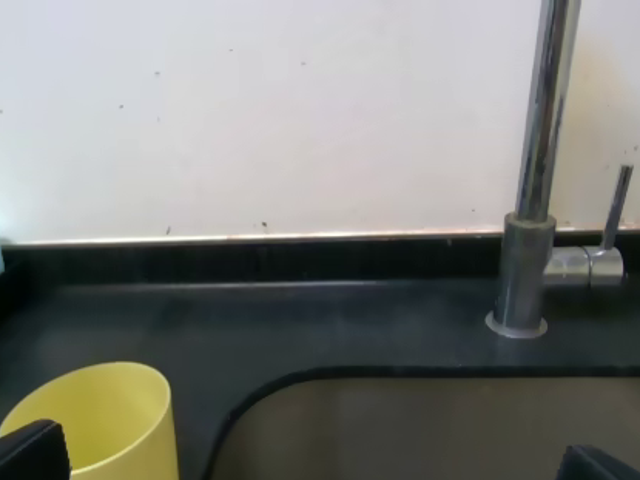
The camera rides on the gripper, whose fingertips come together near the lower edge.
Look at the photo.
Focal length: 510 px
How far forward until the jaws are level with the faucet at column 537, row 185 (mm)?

297mm.

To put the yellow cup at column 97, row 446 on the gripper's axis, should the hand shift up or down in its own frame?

Down.

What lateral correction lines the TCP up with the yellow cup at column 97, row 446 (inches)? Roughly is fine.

Left 5in.

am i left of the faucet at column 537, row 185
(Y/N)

Y.

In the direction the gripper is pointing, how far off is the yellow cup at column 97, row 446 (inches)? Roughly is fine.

5in.

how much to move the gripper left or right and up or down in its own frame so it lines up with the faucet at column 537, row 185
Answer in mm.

Right 163mm, down 38mm.

